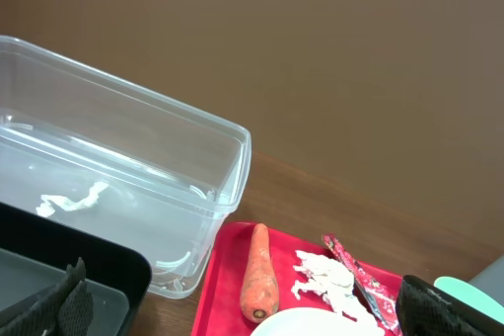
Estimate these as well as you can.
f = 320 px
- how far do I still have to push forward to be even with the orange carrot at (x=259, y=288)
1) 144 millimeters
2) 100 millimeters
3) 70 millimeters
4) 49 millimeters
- 1
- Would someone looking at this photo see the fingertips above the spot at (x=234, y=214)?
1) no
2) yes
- 1
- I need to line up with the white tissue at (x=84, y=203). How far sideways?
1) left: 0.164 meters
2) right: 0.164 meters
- 1
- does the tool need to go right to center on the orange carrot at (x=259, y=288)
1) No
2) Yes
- 2
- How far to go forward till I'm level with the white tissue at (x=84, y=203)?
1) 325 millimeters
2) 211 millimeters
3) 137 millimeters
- 2
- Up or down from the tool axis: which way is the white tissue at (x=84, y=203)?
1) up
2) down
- 2
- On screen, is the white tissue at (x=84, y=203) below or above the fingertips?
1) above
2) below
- 1
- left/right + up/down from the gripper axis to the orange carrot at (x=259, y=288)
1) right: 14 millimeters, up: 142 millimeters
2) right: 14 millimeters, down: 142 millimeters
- 2
